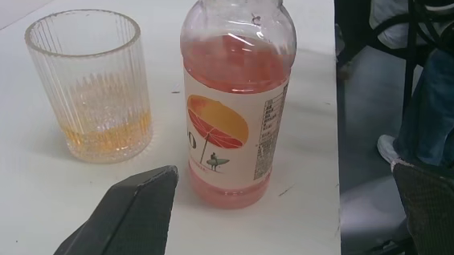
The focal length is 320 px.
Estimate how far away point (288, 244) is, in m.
0.216
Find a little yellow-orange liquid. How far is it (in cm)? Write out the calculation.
Location: (96, 124)
Opposite edges: (60, 123), (151, 123)
Size in the image = 151 - 60 = 91 px
Real size ≈ 6.3 cm
Distance from the camera = focal length × real size / size in the image = 320 × 6.3 / 91 = 22.2 cm
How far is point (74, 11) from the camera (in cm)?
21.5
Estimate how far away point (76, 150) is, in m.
0.231
